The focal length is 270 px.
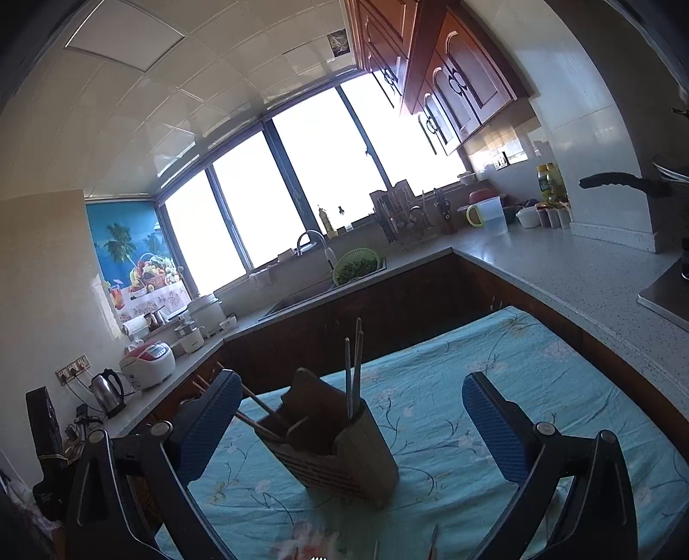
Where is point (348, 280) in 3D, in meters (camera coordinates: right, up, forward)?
(-0.010, 0.088, 1.556)

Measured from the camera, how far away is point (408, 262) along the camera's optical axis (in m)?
1.293

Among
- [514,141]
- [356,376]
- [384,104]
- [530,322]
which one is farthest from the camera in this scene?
[384,104]

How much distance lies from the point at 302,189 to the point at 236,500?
2004 mm

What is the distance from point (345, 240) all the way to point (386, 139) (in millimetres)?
868

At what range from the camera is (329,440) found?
27.8cm

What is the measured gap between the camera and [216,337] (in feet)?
5.335

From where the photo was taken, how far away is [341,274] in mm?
1623

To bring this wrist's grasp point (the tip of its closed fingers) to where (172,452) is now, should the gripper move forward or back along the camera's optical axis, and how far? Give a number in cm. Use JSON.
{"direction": "back", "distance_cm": 7.4}

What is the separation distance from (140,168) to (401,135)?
211.5cm

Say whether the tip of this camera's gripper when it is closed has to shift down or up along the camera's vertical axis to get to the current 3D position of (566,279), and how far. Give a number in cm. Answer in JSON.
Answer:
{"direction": "up", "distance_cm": 7.1}

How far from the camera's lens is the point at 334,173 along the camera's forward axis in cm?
188.0

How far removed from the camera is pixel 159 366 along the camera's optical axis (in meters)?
1.058

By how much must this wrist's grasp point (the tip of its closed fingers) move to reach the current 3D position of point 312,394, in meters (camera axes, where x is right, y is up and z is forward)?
(-0.046, -0.084, 0.175)

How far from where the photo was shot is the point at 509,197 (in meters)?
1.376

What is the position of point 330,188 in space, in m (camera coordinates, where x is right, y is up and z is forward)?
(-0.147, 0.815, 1.910)

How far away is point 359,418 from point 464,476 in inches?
6.34

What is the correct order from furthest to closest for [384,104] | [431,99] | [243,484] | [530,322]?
1. [384,104]
2. [431,99]
3. [530,322]
4. [243,484]

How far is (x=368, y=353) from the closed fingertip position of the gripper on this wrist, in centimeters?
133.7

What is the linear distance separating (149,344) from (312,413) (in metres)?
1.316

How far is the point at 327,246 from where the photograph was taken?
180.3 centimetres

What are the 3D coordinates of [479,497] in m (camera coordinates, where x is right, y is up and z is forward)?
(0.146, -0.229, 0.207)

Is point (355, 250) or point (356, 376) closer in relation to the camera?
point (356, 376)

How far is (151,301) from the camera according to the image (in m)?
1.722

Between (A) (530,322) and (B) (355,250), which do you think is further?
(B) (355,250)

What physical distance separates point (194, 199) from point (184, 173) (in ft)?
0.996

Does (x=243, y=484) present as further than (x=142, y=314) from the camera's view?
No
